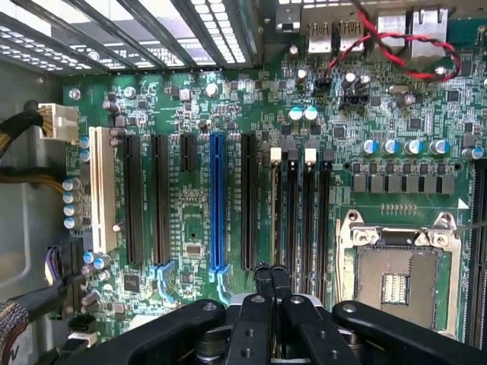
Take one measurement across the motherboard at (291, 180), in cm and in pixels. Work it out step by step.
Actual span ≈ 27.1 cm
Edge pixels: (68, 180), (477, 180)
Apparent span = 477 - 68 = 409 px
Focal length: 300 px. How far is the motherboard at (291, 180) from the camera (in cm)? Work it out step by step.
Distance = focal length * actual span / apparent span = 300 * 27.1 / 409 = 19.9 cm
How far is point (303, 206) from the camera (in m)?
0.20
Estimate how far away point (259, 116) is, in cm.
19.8
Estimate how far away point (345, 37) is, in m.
0.17
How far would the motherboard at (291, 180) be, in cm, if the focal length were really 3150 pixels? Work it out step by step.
Distance = focal length * actual span / apparent span = 3150 * 27.1 / 409 = 208.7 cm
